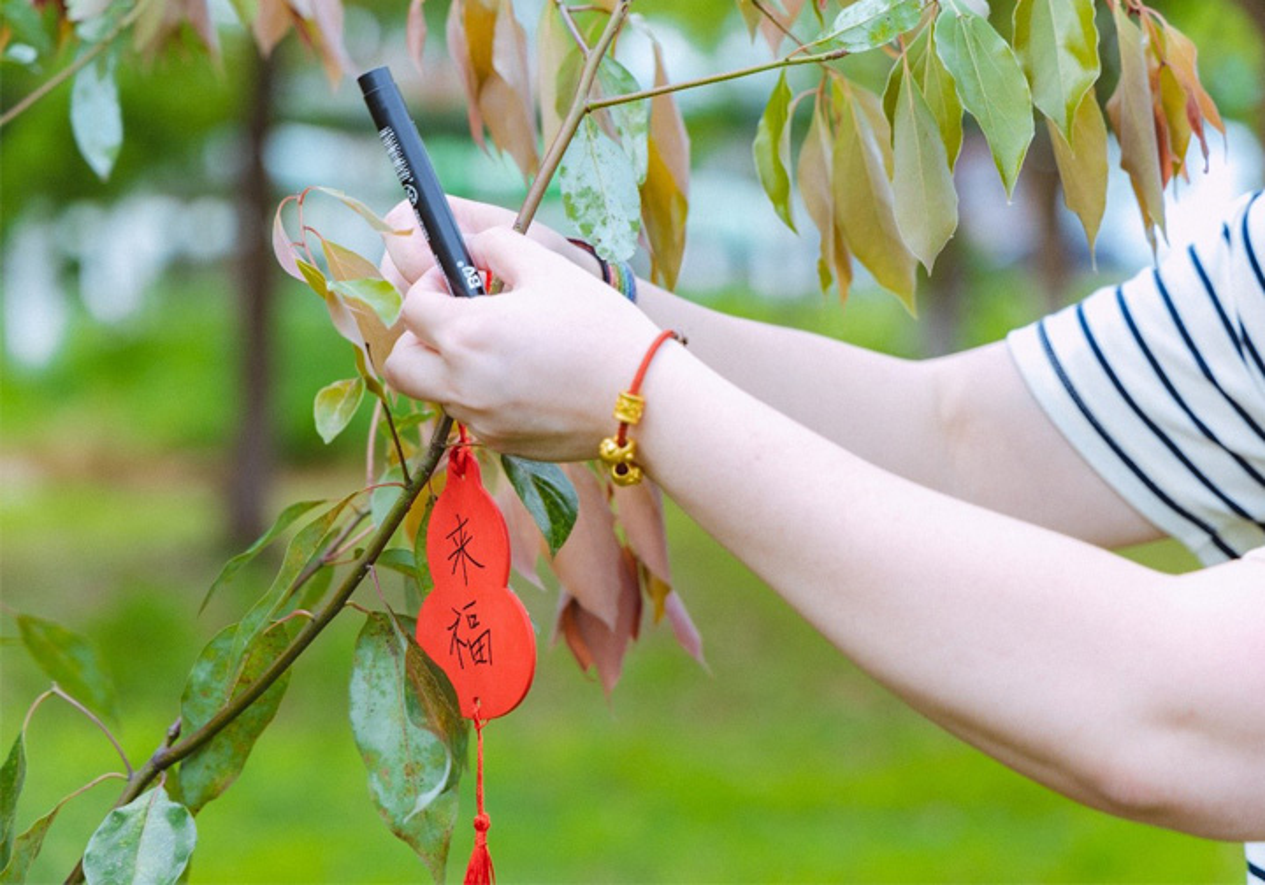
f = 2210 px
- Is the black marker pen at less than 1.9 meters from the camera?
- yes
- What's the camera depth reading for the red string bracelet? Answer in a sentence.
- Measured from the camera, the red string bracelet is 0.774 meters away.
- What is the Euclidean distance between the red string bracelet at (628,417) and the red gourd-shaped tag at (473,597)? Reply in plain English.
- Straight-line distance, the red string bracelet at (628,417) to the red gourd-shaped tag at (473,597): 0.117 meters.
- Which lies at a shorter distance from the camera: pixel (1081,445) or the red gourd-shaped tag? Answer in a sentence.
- In the depth comparison of pixel (1081,445) and the red gourd-shaped tag, the closer one is the red gourd-shaped tag.
